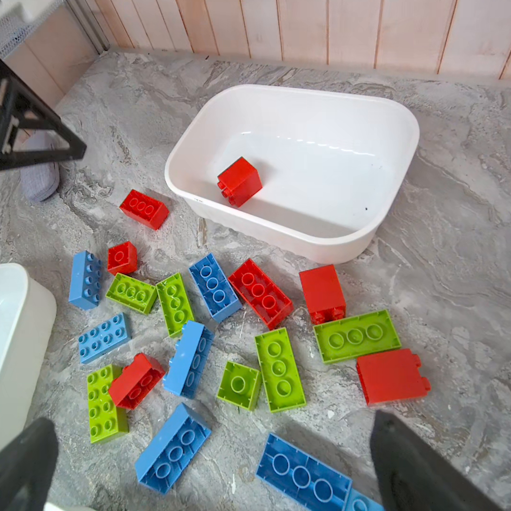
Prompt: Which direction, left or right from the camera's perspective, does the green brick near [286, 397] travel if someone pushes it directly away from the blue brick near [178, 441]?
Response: right

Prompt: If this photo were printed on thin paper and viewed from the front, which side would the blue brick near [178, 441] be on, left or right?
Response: left

